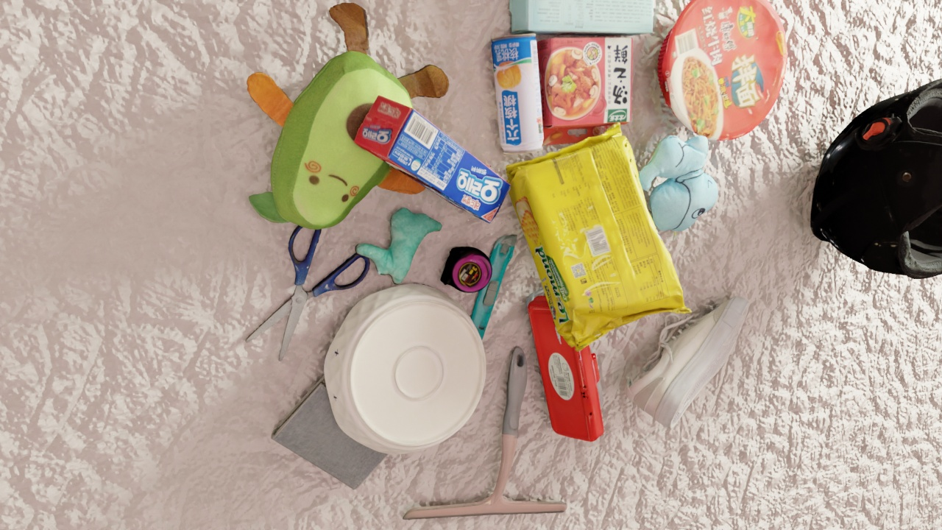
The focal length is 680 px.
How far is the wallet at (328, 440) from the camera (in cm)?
82.1
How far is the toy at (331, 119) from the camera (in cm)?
72.1
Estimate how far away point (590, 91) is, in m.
0.813
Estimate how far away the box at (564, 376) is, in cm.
90.5
